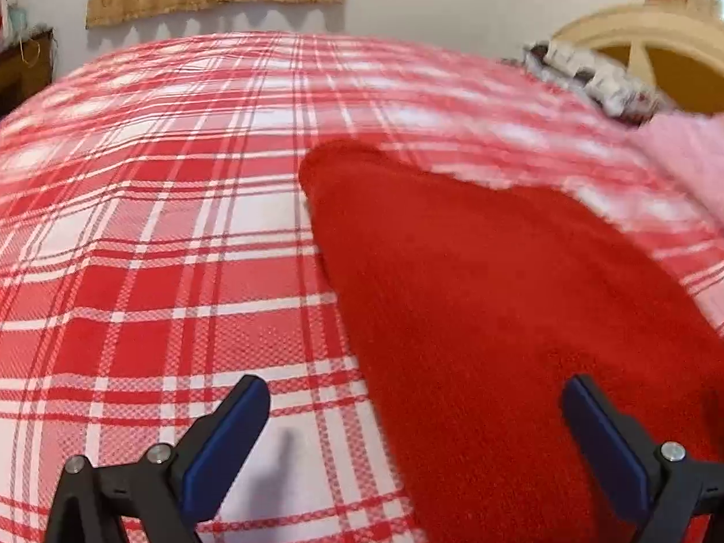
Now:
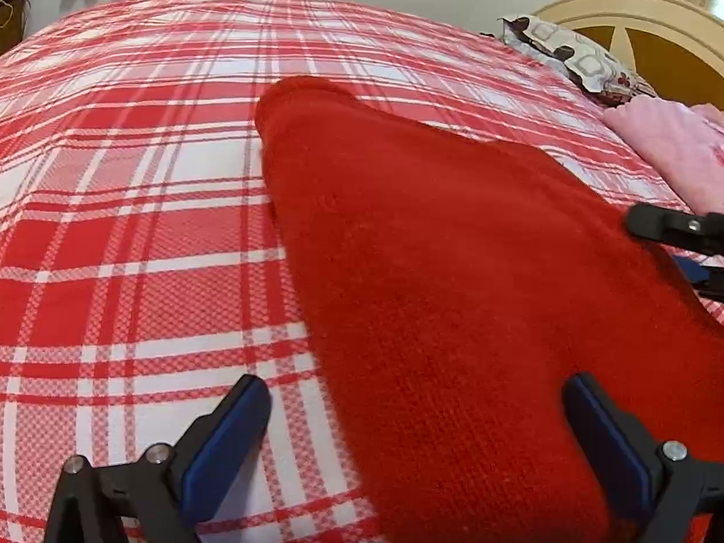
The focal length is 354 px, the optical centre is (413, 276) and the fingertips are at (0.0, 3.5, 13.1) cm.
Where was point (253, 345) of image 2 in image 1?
[315, 374]
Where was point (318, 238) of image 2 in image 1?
[368, 287]
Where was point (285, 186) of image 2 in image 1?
[332, 242]
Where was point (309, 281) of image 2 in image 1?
[358, 322]
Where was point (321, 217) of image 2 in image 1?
[370, 270]
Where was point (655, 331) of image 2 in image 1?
[659, 347]
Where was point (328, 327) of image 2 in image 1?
[375, 359]
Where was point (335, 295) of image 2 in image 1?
[385, 334]
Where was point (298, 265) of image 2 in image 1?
[348, 309]
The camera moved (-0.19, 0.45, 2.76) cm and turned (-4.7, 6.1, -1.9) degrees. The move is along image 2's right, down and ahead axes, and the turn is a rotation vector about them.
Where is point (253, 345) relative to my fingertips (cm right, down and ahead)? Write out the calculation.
Match in image 1: (315, 374)
Lens distortion: too large to triangulate
Depth by eye ≈ 11.4 cm
Right of the camera ≈ -5.6 cm
Down from the camera ≈ 2.4 cm
From the fingertips = (right, down, depth) − fingertips = (-5.6, 2.4, 11.4) − (0.0, 3.5, 13.1) = (-5.6, -1.1, -1.7) cm
Between the fingers? no
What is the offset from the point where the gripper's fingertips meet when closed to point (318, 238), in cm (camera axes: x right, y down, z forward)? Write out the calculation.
Match in image 1: (368, 287)
Lens distortion: small
Corrected for the turn = (368, 287) rotated by (4.7, -6.1, 1.9) degrees = (329, 256)
Shift in y = 256 − 238 = 18 px
Pixels from centre = 256 − 276 = -20 px
Depth = (focal length × move down − pixels from centre × move ahead) / shift = (354 × 0.45 − (-20) × 2.76) / 18 = (159.3 − (-55.2)) / 18 = 214.5 / 18 = 11.9 cm
Right of the camera = (x − centre x) × depth / focal length = (318 − 413) × 11.9 / 354 = -3.2 cm
Down from the camera = (y − centre y) × depth / focal length = (238 − 276) × 11.9 / 354 = -1.3 cm
From the fingertips = (right, down, depth) − fingertips = (-3.2, -1.3, 11.9) − (0.0, 3.5, 13.1) = (-3.2, -4.8, -1.2) cm
Between the fingers? no
